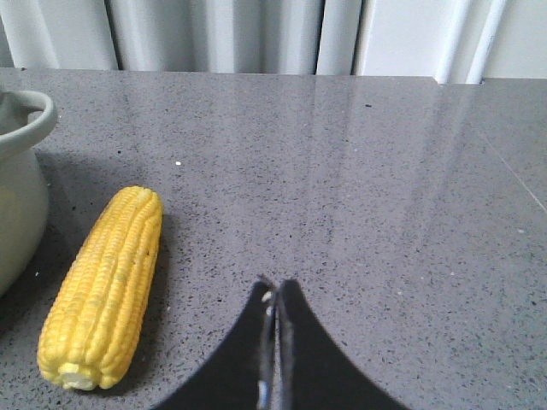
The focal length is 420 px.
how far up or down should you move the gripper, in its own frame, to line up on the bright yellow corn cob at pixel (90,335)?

Down by 0.073 m.

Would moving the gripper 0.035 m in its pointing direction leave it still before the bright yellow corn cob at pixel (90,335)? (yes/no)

Yes.

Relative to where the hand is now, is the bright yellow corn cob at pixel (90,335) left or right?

Left.

